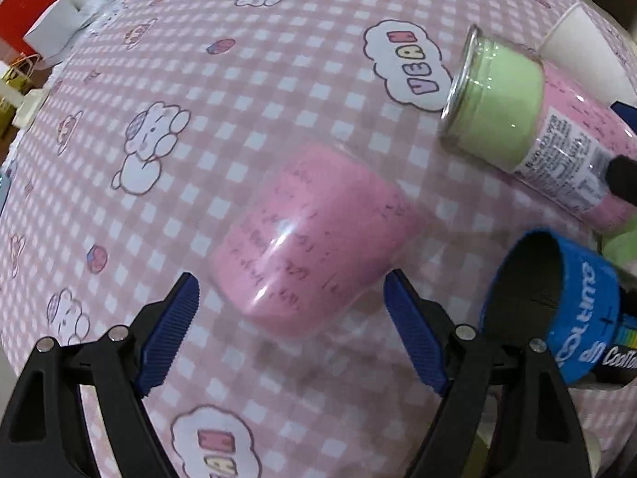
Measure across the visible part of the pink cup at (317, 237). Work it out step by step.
True size ≈ 7.2 cm
Opposite edges: (254, 322), (369, 169)
Size in the image = sqrt((369 - 254)^2 + (322 - 169)^2) = 191 px
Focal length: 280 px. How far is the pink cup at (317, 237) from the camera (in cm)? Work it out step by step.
Depth = focal length * true size / size in the image = 280 * 7.2 / 191 = 10.6 cm
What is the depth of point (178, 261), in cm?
15.7
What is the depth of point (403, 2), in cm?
19.3
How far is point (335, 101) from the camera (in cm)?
17.1
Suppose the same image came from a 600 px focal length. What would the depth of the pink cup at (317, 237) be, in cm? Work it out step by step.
Depth = focal length * true size / size in the image = 600 * 7.2 / 191 = 22.6 cm
